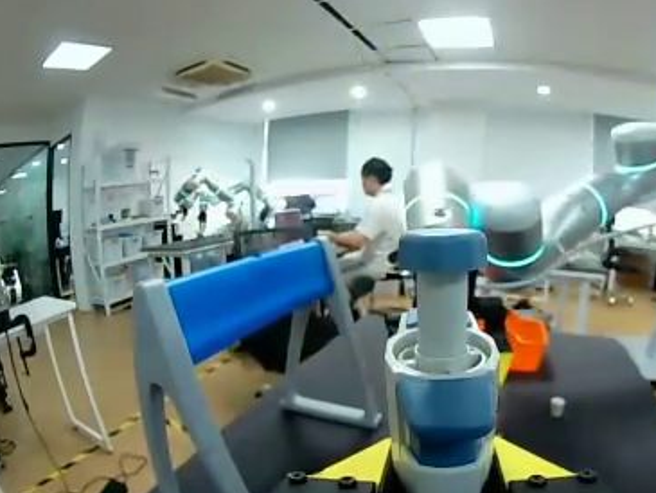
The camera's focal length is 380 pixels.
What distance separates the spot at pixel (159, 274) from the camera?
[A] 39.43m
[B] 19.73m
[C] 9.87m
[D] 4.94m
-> D
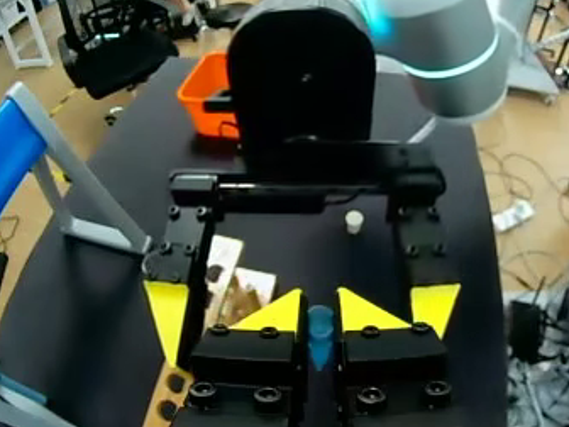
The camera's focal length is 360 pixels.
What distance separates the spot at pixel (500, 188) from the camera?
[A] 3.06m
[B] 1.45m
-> B
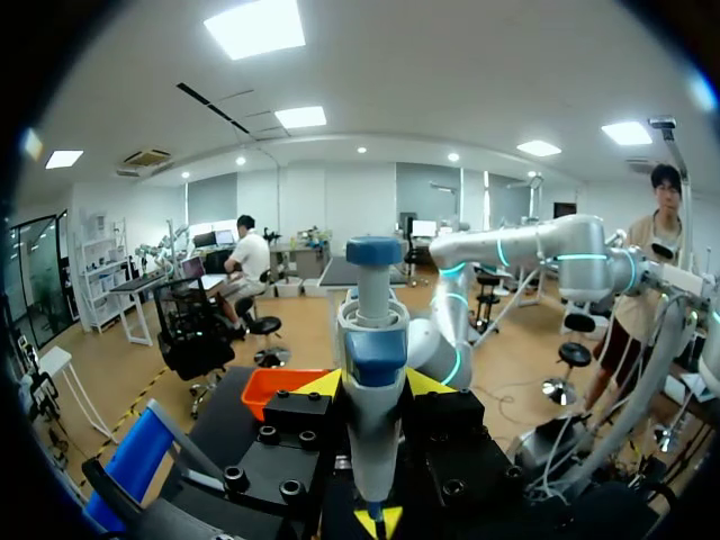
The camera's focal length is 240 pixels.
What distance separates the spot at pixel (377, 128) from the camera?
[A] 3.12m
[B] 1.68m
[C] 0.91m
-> A
